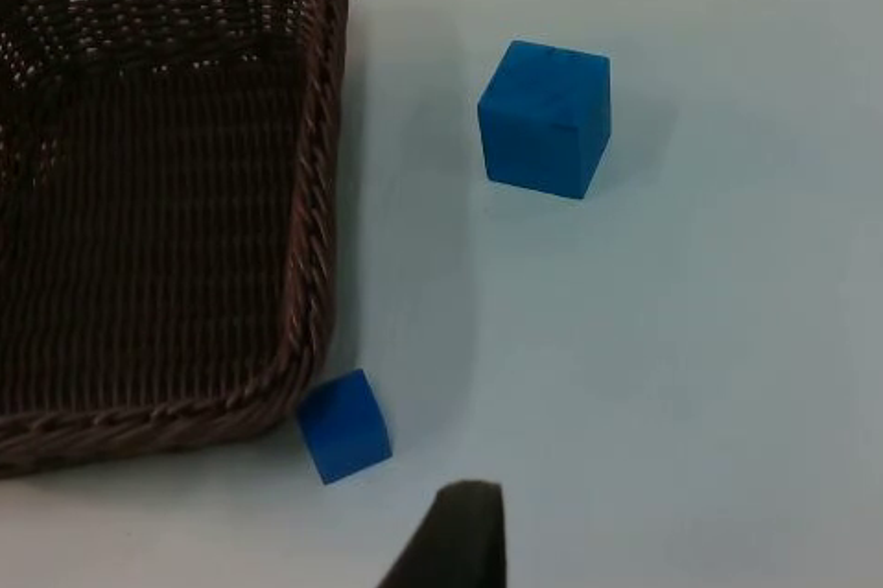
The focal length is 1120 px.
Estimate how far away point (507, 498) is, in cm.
43.0
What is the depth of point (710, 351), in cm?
46.9
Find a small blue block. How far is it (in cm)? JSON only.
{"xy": [343, 426], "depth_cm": 42.4}
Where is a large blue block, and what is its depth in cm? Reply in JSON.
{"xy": [546, 117], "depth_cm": 49.6}
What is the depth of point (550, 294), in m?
0.495
